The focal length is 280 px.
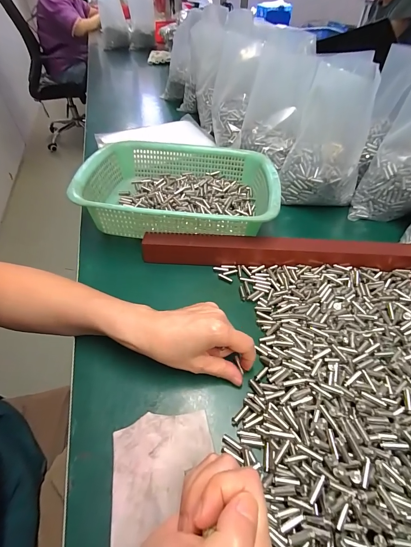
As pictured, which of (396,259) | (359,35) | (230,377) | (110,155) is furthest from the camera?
(359,35)

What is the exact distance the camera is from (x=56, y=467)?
1.251 feet

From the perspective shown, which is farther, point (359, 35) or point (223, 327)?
point (359, 35)

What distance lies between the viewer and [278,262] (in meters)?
0.400

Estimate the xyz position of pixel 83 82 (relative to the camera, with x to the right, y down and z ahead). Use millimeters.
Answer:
(-848, -1332, 1882)

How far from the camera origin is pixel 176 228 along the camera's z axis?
1.299 feet

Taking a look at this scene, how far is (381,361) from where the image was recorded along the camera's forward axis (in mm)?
301

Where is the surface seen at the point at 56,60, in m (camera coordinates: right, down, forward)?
(-0.994, -1.427, 1.805)

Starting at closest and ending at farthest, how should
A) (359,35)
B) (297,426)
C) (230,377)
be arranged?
(297,426), (230,377), (359,35)

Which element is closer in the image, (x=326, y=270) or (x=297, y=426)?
(x=297, y=426)

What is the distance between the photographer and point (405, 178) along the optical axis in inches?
16.51

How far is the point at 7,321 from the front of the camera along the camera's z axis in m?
0.315

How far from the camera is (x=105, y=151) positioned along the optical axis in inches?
18.45

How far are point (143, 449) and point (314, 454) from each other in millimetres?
144

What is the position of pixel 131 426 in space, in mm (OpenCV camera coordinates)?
(-66, 137, 269)

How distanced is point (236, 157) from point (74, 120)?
232.3 cm

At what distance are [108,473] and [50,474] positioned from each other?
0.188 metres

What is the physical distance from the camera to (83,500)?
0.239 m

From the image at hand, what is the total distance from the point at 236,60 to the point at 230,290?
53.7cm

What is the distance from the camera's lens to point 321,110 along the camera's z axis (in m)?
0.437

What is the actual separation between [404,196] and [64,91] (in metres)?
2.311

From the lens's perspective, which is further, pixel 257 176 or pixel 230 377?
pixel 257 176

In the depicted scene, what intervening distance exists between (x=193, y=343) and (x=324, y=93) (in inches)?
16.42
